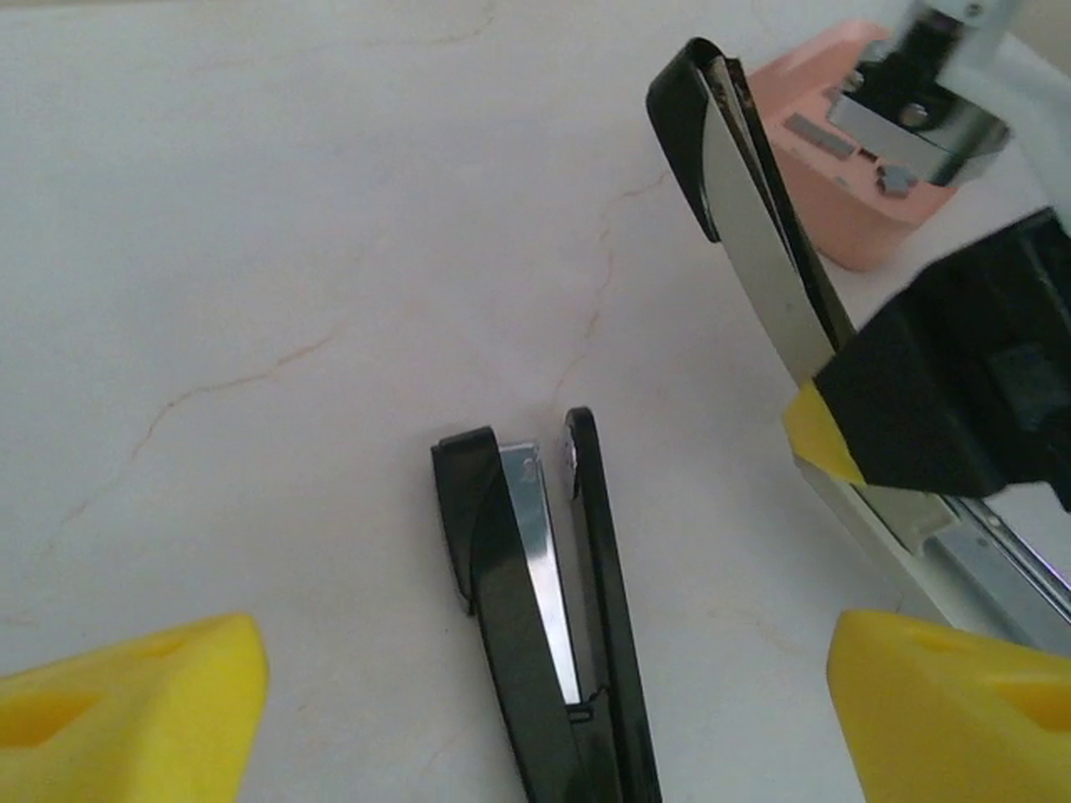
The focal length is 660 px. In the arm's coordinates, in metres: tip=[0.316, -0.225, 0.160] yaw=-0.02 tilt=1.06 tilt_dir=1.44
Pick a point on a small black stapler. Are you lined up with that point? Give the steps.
Small black stapler: pixel (532, 618)
Spot straight below the gripper: (465, 761)
Offset right in the image ~ 0.017 m
Offset up in the image ~ 0.038 m
Image right, in the arm's axes = (cos(yaw), sin(yaw)) = (cos(-0.02), sin(-0.02)) = (1.000, -0.020)
Image up, in the arm's axes = (-sin(yaw), cos(yaw)) = (0.020, 1.000)
Move = offset right * image right + offset up * image up = 0.017 * (1.000, -0.020) + 0.038 * (0.020, 1.000) = (0.018, 0.038) m
New position = tip + move = (0.316, -0.225) + (0.018, 0.038) = (0.334, -0.187) m
Length of the move = sqrt(0.018**2 + 0.038**2) = 0.042 m
Lined up (within 0.02 m)? 0.042 >= 0.02, so no
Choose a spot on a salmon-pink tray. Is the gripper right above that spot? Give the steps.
Salmon-pink tray: pixel (837, 216)
Spot straight below the gripper: (465, 761)
Offset right in the image ~ 0.180 m
Offset up in the image ~ 0.253 m
Image right, in the arm's axes = (cos(yaw), sin(yaw)) = (cos(-0.02), sin(-0.02)) = (1.000, -0.020)
Image up, in the arm's axes = (-sin(yaw), cos(yaw)) = (0.020, 1.000)
Move = offset right * image right + offset up * image up = 0.180 * (1.000, -0.020) + 0.253 * (0.020, 1.000) = (0.185, 0.249) m
New position = tip + move = (0.316, -0.225) + (0.185, 0.249) = (0.501, 0.024) m
Length of the move = sqrt(0.185**2 + 0.249**2) = 0.310 m
Lined up (within 0.02 m)? 0.310 >= 0.02, so no
